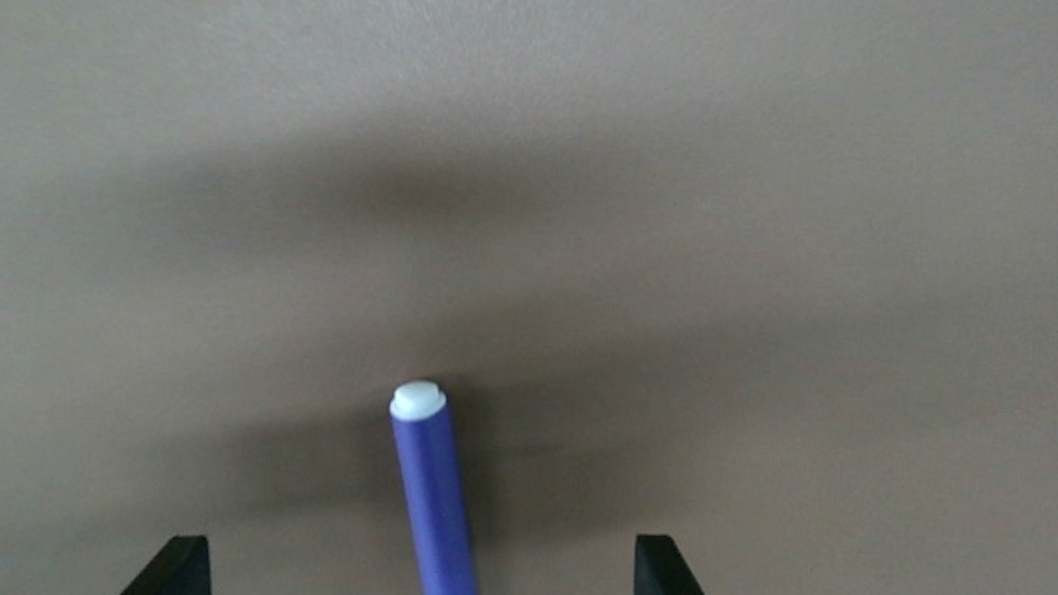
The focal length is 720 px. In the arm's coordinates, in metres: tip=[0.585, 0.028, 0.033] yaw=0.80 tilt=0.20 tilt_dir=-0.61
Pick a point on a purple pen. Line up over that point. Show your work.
Purple pen: at (439, 542)
Going straight down, the gripper lands at: (426, 475)
Error right in the image ≈ 0.003 m
Error up in the image ≈ -0.022 m
Image right, in the arm's axes = (cos(yaw), sin(yaw)) = (cos(0.80), sin(0.80)) = (0.697, 0.717)
Image up, in the arm's axes = (-sin(yaw), cos(yaw)) = (-0.717, 0.697)
Move = error right × image right + error up × image up = 0.003 × (0.697, 0.717) + (-0.022) × (-0.717, 0.697) = (0.018, -0.013) m
New position = tip + move = (0.585, 0.028) + (0.018, -0.013) = (0.603, 0.015) m
Distance to move = √(0.018² + (-0.013)²) = 0.022 m
Lined up before moving (within 0.02 m)? 0.022 ≥ 0.02, so no
